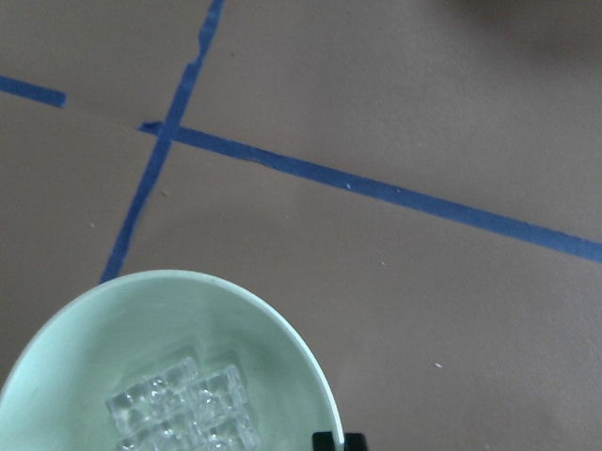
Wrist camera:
Operator: How far from the camera would you say the spot at pixel (391, 284) is? A rough figure will do.
Robot: The distance between the lens and the spot at pixel (391, 284) is 229 mm.
Operator: Say the depth of the ice located at (184, 409). A rough figure will do.
Robot: Measured from the camera, the ice located at (184, 409) is 212 mm away.
Operator: Which one's nearer, the bowl located at (76, 357) or the spot at pixel (87, 147)?
Robot: Looking at the bowl located at (76, 357) and the spot at pixel (87, 147), the camera sits closer to the bowl located at (76, 357).
Operator: How far are the spot at pixel (87, 147) and the bowl located at (76, 357) from each other? A rough figure will do.
Robot: The segment joining the spot at pixel (87, 147) and the bowl located at (76, 357) has a length of 130 mm.
Operator: What's the distance to the spot at pixel (504, 58) from the camera position? A rough figure will do.
Robot: The scene depth at the spot at pixel (504, 58) is 244 mm.
